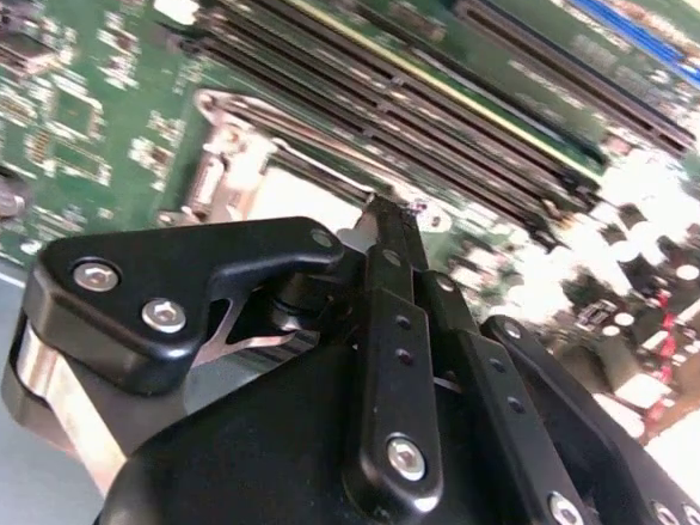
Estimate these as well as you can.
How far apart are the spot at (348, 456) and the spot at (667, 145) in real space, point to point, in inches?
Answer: My estimate is 5.8 in.
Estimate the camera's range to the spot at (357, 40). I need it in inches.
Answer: I'd say 4.7 in.
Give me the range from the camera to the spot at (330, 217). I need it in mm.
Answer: 179 mm.
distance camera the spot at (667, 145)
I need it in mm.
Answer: Approximately 150 mm.
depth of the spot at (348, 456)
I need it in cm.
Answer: About 6.4 cm.
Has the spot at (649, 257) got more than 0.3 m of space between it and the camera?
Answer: No.
